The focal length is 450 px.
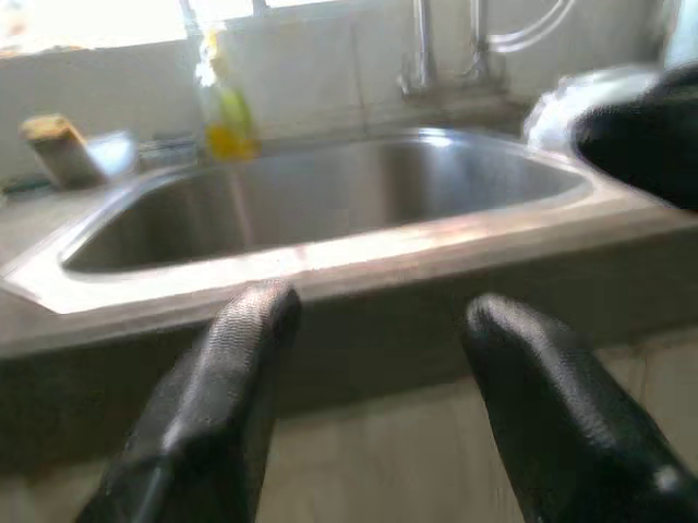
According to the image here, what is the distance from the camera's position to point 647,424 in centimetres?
6.0

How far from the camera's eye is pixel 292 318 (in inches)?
3.83

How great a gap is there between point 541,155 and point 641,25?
0.550 m

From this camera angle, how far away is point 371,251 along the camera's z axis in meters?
0.252

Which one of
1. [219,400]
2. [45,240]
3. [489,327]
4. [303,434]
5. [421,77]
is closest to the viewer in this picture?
[219,400]

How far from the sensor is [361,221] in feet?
2.355

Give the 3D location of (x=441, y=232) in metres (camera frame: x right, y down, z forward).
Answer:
(0.053, -0.017, 0.264)

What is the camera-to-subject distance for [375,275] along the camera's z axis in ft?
0.733

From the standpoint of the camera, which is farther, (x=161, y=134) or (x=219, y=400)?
(x=161, y=134)

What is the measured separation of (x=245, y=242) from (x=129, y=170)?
188 mm

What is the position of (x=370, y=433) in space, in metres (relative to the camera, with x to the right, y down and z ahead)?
(0.011, 0.105, 0.271)

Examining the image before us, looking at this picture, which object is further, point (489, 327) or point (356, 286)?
point (356, 286)

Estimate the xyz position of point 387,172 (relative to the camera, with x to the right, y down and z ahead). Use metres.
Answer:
(0.055, -0.137, 0.681)

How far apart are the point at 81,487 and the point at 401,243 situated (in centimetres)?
21.4

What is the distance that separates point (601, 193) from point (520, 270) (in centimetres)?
12.0

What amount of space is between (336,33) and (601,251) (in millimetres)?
584

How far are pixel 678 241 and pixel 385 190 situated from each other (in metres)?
0.489

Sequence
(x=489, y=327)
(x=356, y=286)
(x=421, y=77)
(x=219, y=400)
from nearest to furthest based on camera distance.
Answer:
1. (x=219, y=400)
2. (x=489, y=327)
3. (x=356, y=286)
4. (x=421, y=77)

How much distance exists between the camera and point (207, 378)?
0.207 ft

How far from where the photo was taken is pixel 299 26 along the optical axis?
659mm

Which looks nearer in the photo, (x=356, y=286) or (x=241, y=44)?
(x=356, y=286)

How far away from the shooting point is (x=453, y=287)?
0.708ft

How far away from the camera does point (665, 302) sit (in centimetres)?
24.3
